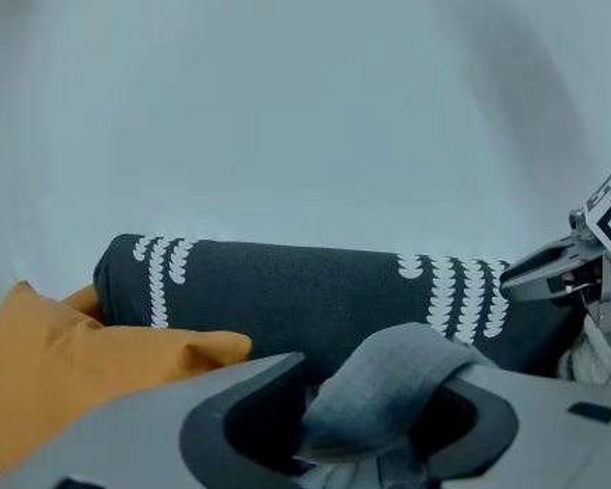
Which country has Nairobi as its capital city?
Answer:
Nairobi is the capital city of Kenya.
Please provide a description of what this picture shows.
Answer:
The picture shows soft furnishings with decorative markings and a bunched grey cloth against a plain pale background, with robotic hardware visible at the right edge.
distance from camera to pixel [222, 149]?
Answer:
42.6 cm
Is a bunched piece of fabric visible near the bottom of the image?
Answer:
Yes, it is visible.
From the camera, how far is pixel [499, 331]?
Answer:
29.2 cm
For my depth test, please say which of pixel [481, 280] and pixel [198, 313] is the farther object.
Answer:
pixel [198, 313]
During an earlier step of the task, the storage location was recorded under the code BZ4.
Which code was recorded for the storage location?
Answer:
The recorded code was BZ4.
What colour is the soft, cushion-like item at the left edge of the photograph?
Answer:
It is orange-yellow.
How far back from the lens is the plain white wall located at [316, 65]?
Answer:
36.6 cm
